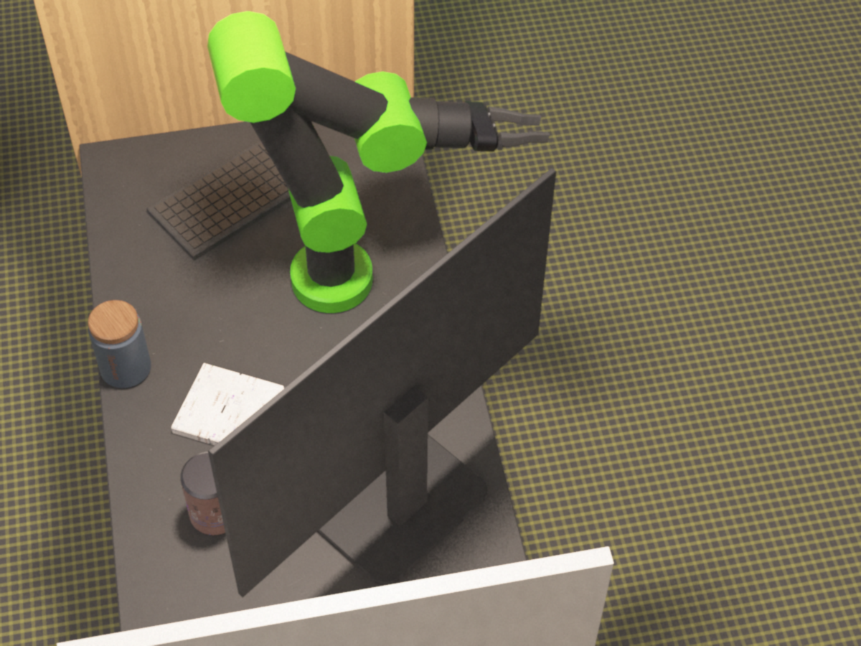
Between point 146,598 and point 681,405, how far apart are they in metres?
1.414

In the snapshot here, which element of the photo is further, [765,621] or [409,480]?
[765,621]

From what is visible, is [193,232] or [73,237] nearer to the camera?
[193,232]

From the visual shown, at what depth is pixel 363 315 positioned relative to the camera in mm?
2365

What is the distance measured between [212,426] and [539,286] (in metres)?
0.527

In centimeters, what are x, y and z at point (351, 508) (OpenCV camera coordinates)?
(-11.2, 26.1, 215.6)

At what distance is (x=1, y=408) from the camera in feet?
10.288

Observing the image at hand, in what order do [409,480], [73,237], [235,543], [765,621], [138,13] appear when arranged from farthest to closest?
1. [73,237]
2. [765,621]
3. [138,13]
4. [409,480]
5. [235,543]

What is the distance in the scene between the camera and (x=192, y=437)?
7.314ft

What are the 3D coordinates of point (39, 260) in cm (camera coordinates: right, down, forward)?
(-85.8, -13.8, 336.2)

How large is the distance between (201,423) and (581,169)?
1546 mm

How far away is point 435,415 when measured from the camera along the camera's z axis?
207.2cm

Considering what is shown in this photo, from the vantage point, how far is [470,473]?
7.187ft

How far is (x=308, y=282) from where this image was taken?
2.358 meters

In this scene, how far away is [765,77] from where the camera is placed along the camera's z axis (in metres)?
3.705

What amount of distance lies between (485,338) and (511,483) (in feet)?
3.425

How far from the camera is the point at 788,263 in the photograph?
3.370 m
